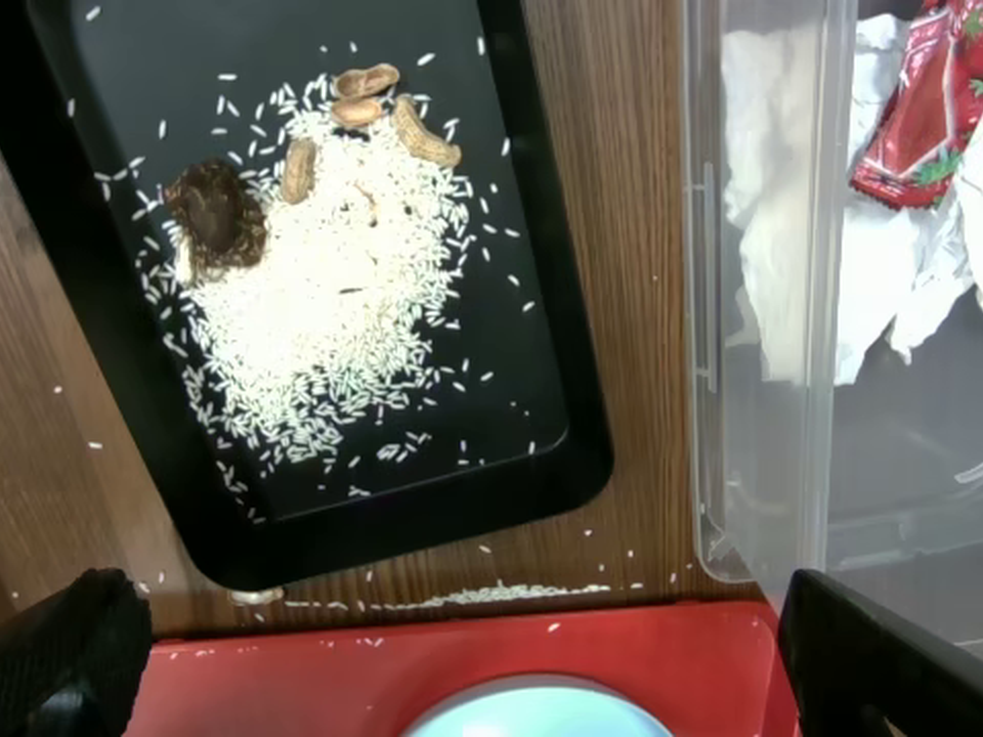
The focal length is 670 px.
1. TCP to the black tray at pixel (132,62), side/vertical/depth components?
12.9 cm to the left / 6.6 cm up / 21.2 cm forward
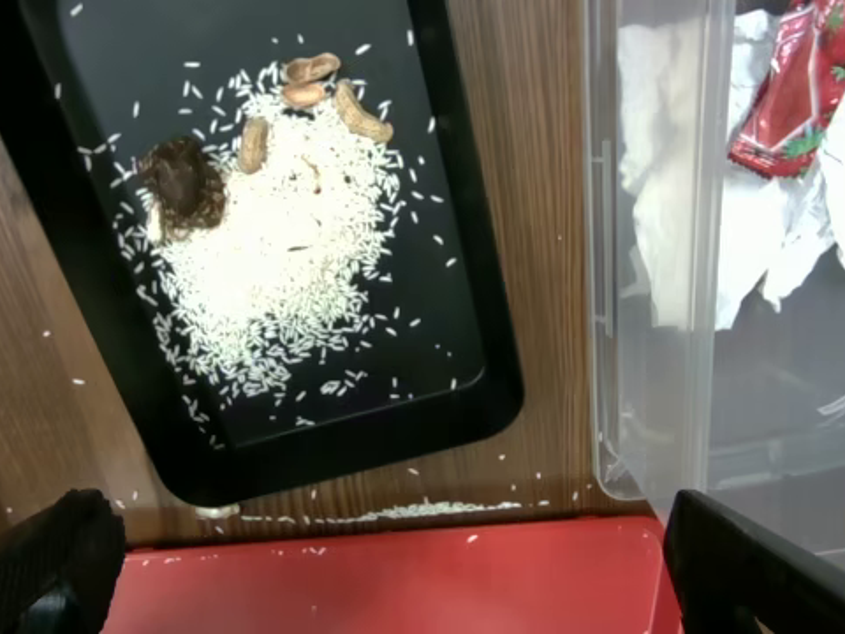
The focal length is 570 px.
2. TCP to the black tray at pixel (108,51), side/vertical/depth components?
12.9 cm to the left / 6.7 cm up / 21.2 cm forward
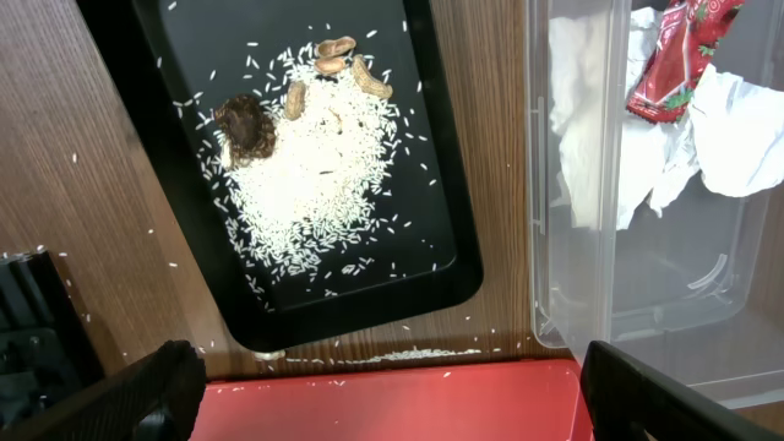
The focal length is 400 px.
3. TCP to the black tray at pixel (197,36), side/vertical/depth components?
12.6 cm to the left / 6.7 cm up / 21.2 cm forward
